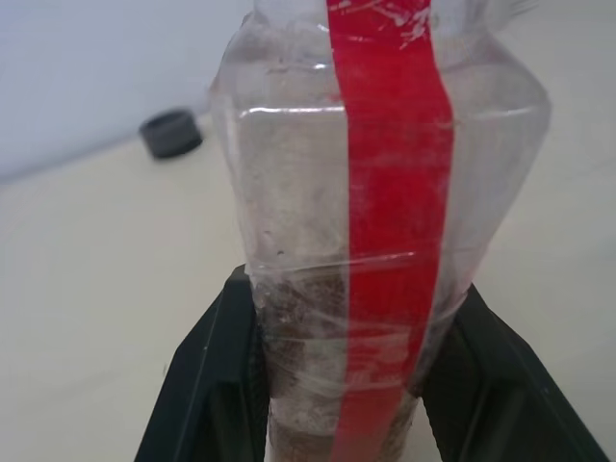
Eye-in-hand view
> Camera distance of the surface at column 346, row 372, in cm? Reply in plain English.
It's about 6.3 cm away.
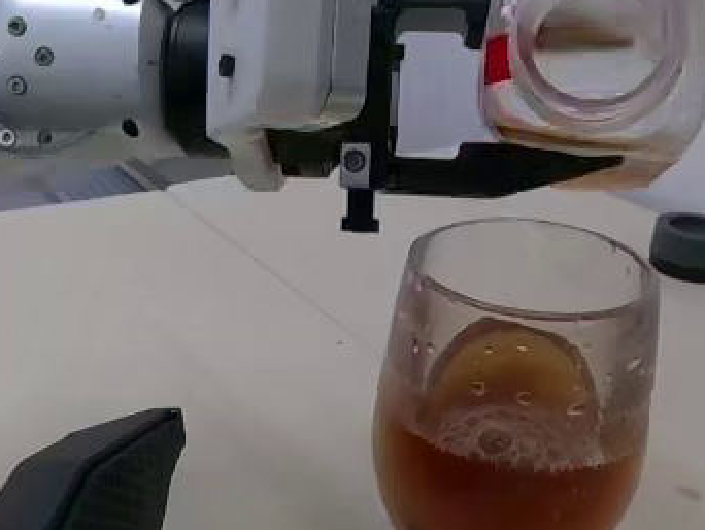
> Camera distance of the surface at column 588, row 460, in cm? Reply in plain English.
It's about 17.8 cm away.
